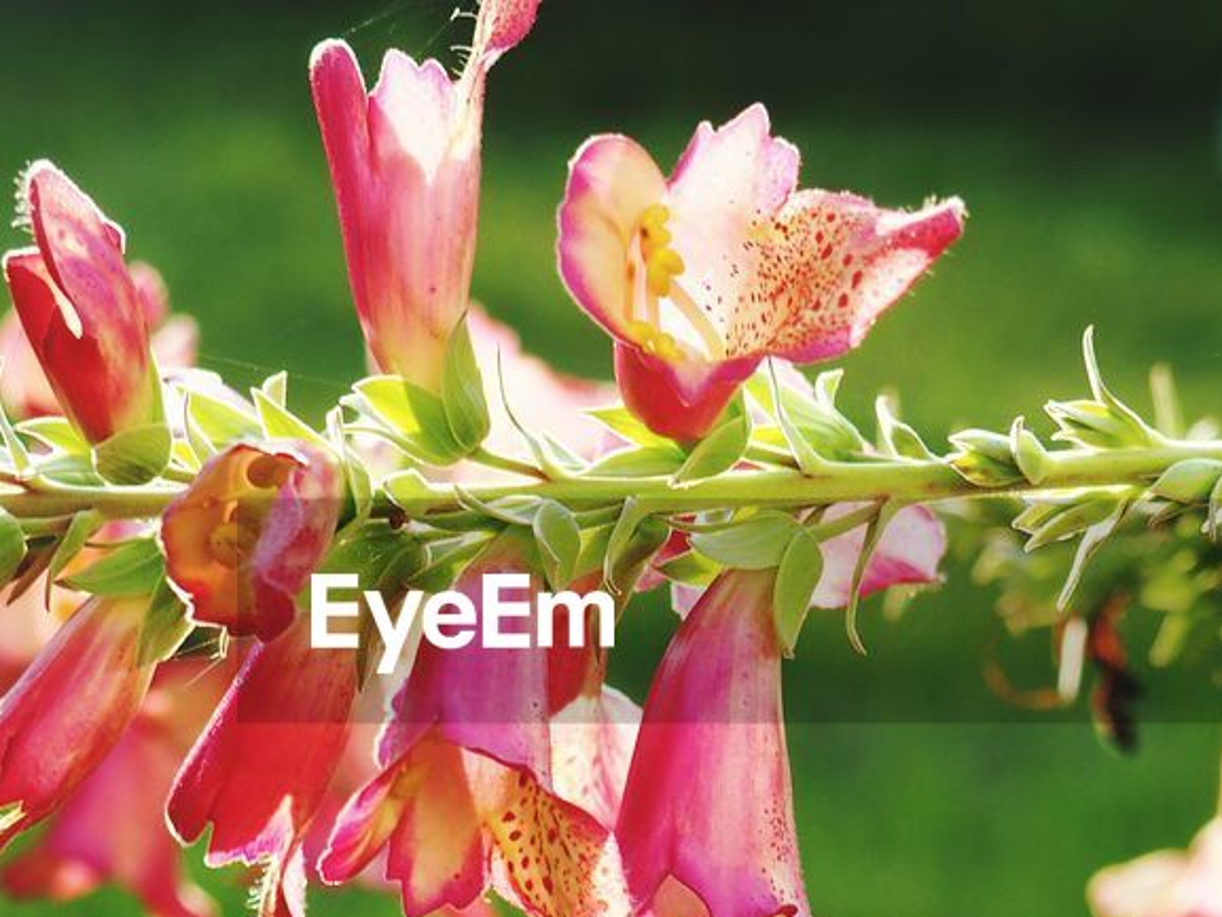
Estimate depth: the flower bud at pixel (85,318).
42.2 cm.
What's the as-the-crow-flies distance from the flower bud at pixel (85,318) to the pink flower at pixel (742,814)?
8.1 cm.
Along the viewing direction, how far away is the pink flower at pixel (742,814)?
44.2 cm.
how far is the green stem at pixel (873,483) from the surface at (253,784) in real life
6.9 cm.
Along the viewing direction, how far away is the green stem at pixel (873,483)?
41.3 cm.
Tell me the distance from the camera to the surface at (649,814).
44.3 cm.
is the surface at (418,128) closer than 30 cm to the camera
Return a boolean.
False
